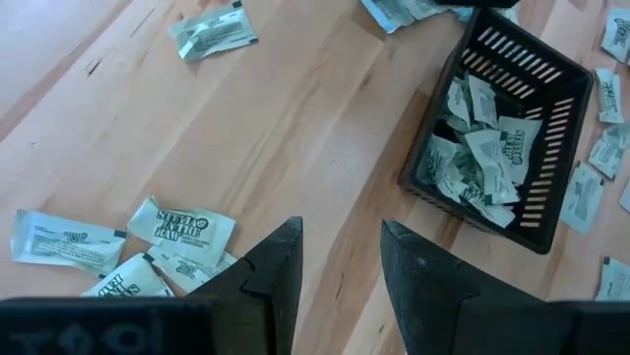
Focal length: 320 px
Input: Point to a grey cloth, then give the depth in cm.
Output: Not found
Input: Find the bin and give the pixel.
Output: (x=551, y=148)
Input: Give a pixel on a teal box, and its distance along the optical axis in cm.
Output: Not in this picture
